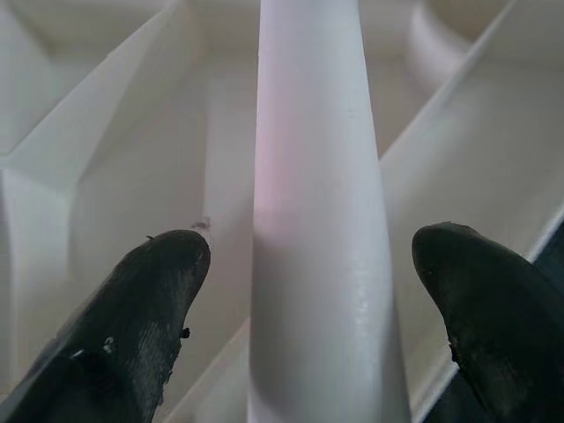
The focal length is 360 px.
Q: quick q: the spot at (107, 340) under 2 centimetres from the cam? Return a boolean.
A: False
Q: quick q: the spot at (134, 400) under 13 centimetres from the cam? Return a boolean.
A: True
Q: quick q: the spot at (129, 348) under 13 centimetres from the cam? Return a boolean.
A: True
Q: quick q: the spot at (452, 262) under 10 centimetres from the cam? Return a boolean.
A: True
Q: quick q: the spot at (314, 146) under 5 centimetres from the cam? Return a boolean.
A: False
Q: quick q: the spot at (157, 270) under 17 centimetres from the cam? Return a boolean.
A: True
